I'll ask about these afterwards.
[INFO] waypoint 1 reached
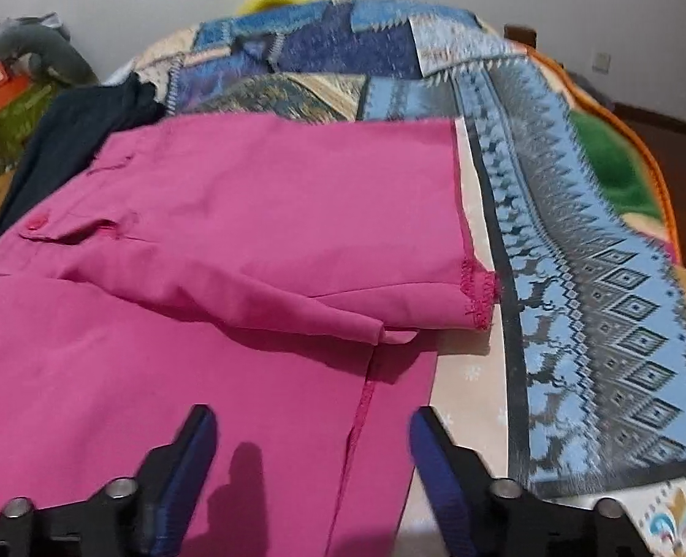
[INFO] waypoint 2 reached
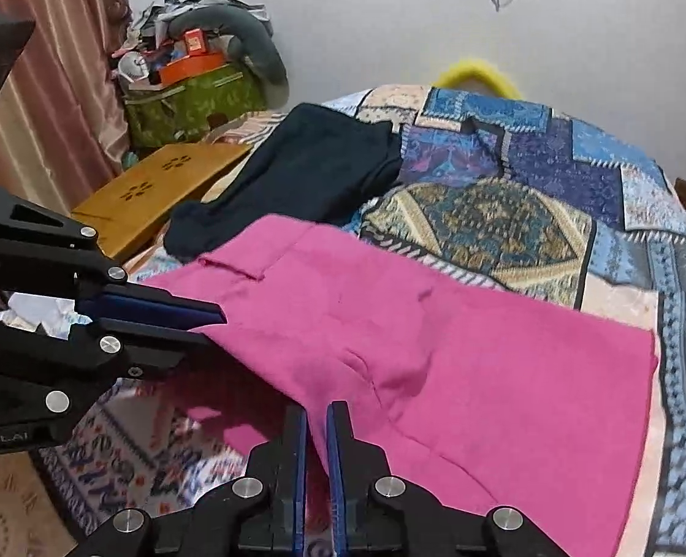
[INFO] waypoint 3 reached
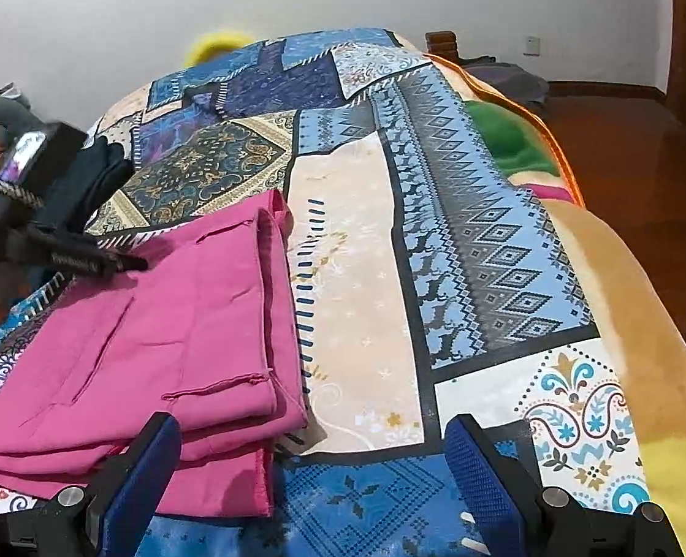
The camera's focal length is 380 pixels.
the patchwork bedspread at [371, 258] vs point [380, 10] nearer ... The patchwork bedspread at [371, 258].
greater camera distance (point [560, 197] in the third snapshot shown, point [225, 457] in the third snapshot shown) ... Point [560, 197] in the third snapshot shown.
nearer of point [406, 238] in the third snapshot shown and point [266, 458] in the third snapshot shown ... Point [266, 458] in the third snapshot shown.
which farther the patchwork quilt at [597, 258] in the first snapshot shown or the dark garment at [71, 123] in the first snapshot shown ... The dark garment.
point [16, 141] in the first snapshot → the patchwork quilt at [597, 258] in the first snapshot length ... 1.73 metres.
